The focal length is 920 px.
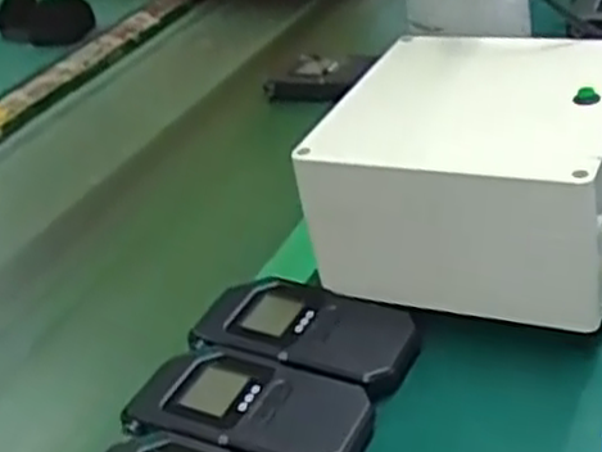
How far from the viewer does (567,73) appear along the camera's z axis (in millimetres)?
504

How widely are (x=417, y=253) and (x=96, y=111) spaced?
0.445 m

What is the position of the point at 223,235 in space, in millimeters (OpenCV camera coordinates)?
(-68, 8, 836)

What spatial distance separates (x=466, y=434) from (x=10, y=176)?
46.5 cm

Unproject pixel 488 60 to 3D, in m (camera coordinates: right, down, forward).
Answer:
(0.109, -0.097, 0.526)

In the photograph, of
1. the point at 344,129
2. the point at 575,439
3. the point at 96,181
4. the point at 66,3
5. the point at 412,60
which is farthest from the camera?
the point at 66,3

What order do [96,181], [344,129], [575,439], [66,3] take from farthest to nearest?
[66,3] > [96,181] > [344,129] > [575,439]

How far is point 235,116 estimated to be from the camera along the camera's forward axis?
778 mm

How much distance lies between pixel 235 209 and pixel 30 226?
0.556 feet

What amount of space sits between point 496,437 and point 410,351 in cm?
6.1

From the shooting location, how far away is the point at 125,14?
1.034 meters

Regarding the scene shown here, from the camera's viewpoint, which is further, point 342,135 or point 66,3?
point 66,3

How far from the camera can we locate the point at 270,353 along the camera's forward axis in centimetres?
48.1

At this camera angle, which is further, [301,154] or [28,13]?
[28,13]

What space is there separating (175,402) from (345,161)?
0.476 feet

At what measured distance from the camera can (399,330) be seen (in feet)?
1.570

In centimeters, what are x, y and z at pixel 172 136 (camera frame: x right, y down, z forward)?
(-10.4, -7.3, 76.5)

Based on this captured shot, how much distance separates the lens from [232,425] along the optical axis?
17.50 inches

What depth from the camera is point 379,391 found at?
1.513 ft

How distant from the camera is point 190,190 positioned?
80.1 cm

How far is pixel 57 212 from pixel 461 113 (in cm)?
41.2

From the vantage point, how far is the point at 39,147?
76.3cm
